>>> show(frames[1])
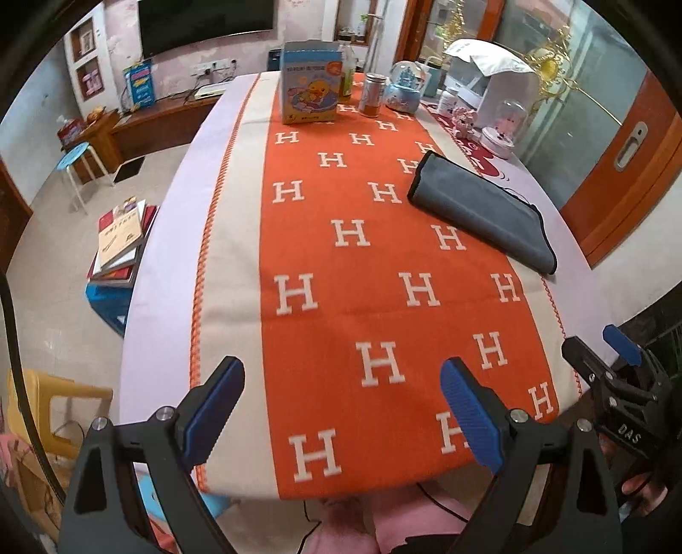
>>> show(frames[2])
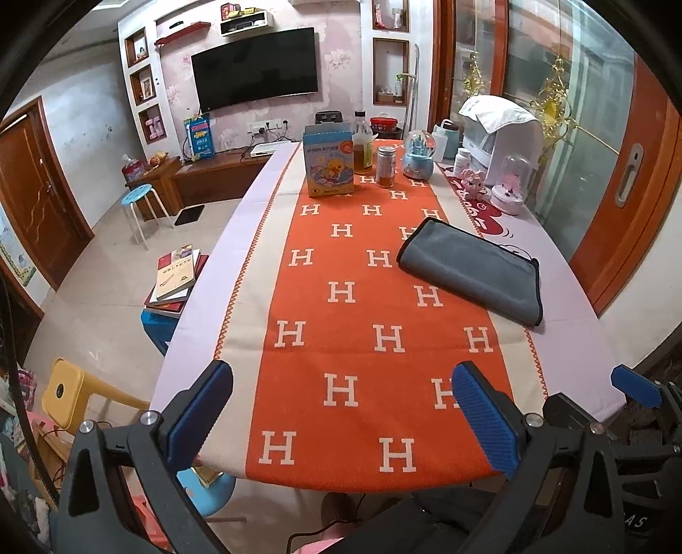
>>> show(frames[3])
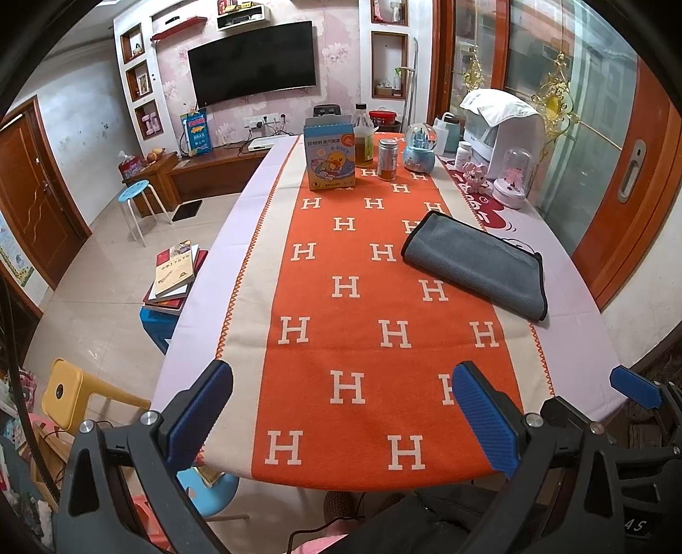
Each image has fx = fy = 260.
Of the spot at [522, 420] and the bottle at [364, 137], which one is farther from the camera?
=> the bottle at [364, 137]
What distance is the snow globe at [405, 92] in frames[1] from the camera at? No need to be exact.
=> 0.53 m
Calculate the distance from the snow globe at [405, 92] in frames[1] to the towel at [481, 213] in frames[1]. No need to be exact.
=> 0.42 m
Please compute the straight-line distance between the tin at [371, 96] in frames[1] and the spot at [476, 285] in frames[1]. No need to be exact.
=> 0.48 m
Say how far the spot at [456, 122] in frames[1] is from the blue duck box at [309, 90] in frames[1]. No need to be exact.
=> 0.39 m
